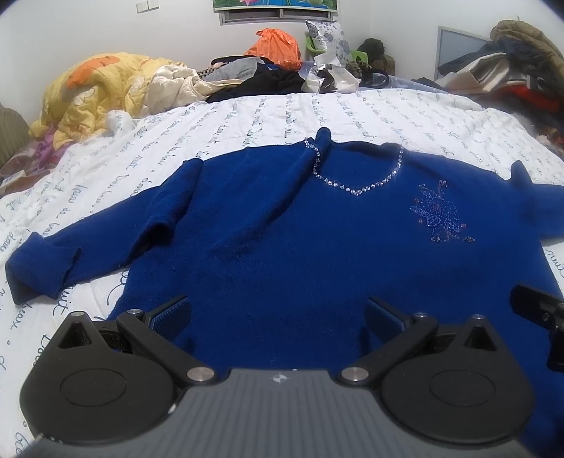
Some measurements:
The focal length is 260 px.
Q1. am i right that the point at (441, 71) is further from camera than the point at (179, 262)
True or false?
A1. True

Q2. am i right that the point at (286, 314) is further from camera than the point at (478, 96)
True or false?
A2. False

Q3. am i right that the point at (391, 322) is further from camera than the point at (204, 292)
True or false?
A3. False

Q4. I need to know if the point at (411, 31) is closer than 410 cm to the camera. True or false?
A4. True

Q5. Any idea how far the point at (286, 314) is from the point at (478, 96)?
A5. 176.5 cm

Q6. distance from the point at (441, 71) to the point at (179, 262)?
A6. 235.6 cm

